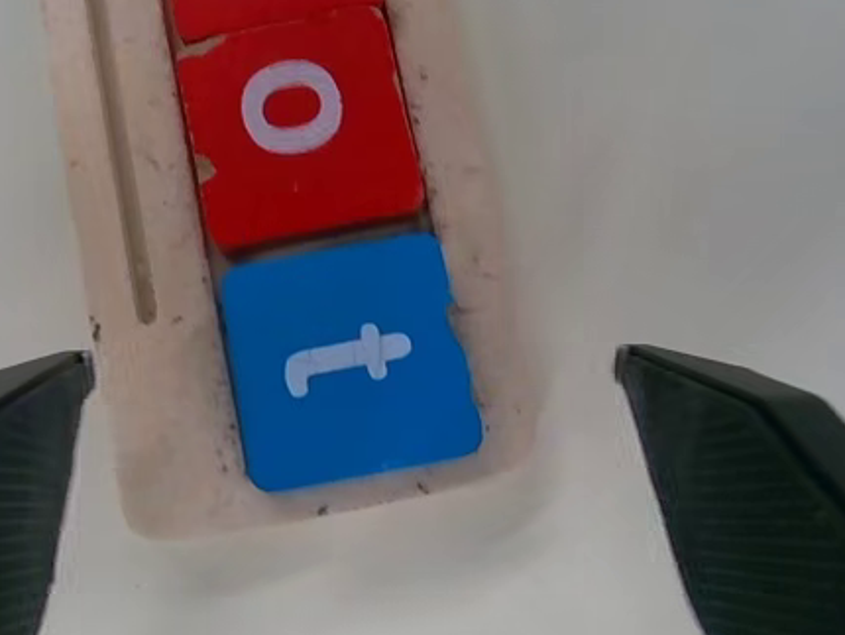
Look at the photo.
> What camera-frame translation would place the red block @ x=295, y=109 exactly where the blue block @ x=352, y=380 is (left/right, up/down, forward/back)? I need it in centimetres.
0.8 right, 3.8 down and 0.6 back
> Estimate the width of the red block @ x=295, y=109: is it below 5 centimetres?
Yes
> From what you can see, is the blue block @ x=352, y=380 too wide to fit between fingers opened to 5.4 centimetres?
No
